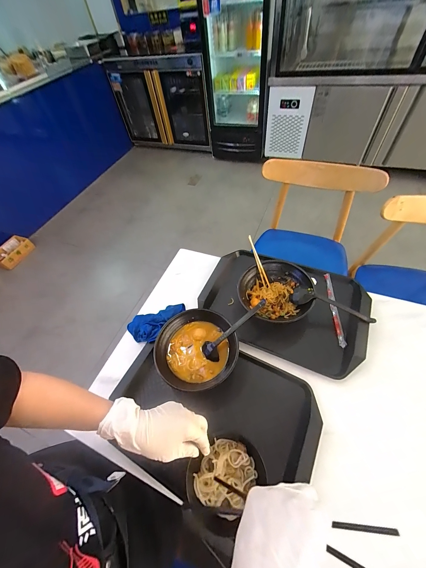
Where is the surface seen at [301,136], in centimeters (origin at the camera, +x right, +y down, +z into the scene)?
(84.6, -140.7, 215.0)

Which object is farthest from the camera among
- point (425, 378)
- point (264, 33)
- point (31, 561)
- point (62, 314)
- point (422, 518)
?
point (264, 33)

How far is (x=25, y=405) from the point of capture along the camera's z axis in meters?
0.323

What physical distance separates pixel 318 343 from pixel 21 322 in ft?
6.145

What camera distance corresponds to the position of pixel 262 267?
0.636 meters

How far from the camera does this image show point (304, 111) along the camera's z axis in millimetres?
1986

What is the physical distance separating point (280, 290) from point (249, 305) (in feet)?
0.330

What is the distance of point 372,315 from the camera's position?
1.836 ft

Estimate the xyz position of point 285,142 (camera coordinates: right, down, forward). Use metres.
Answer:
(0.728, -1.424, 2.265)

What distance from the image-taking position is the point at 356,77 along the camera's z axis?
171.9 cm

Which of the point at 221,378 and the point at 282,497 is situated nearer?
the point at 282,497

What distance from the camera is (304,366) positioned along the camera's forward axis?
53.1 centimetres

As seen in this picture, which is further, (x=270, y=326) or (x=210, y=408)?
(x=270, y=326)

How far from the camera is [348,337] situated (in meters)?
0.553

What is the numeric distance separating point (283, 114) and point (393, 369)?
2.343 meters

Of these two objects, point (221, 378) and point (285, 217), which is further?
point (285, 217)

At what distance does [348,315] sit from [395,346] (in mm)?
111

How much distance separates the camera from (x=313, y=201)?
163.7 cm

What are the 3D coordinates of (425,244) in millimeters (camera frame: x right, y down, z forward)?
(1434, -267, 1519)

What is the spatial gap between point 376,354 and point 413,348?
0.090 meters

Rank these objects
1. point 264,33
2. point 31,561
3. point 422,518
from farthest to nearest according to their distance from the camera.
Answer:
1. point 264,33
2. point 422,518
3. point 31,561

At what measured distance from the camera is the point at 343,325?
57.1 cm

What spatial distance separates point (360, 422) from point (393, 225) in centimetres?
76.3
